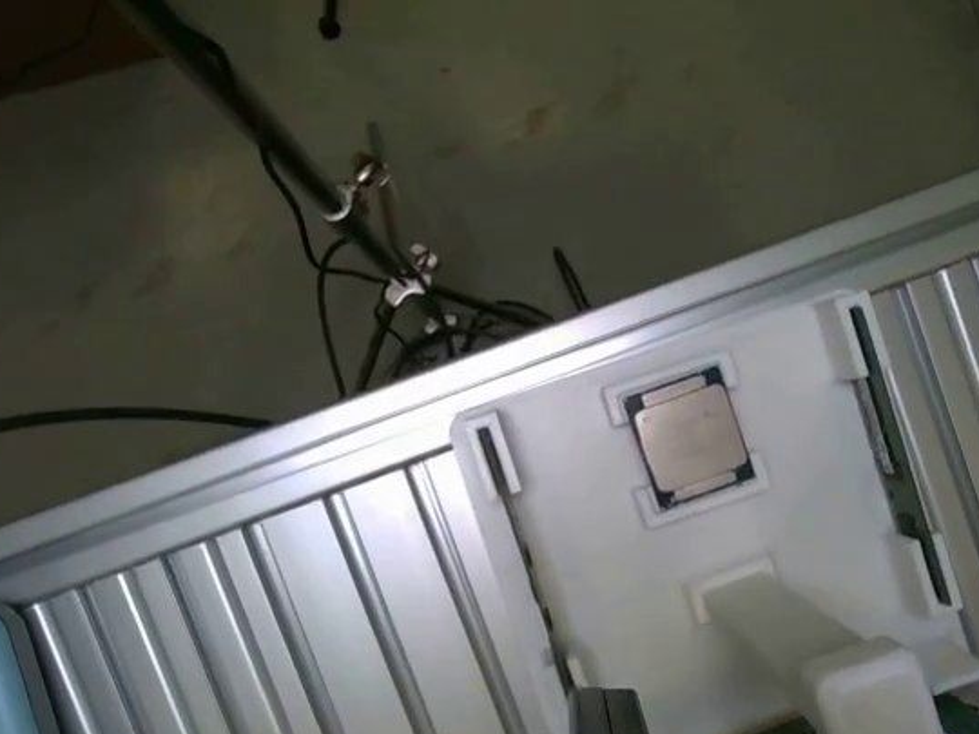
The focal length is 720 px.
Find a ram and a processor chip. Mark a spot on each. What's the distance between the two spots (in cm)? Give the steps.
Ram: pixel (892, 444), depth ≈ 30.5 cm
Processor chip: pixel (693, 441), depth ≈ 30.7 cm
Offset across the image ≈ 8.6 cm
Depth offset = 30.7 - 30.5 = 0.2 cm
Straight-line distance = √(offset across the image² + depth offset²) = √(8.6² + 0.2²) = 8.6 cm
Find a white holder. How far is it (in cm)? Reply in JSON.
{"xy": [771, 526], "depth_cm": 32.2}
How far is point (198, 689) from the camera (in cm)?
32.3
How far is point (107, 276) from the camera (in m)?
1.155
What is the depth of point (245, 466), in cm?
32.2
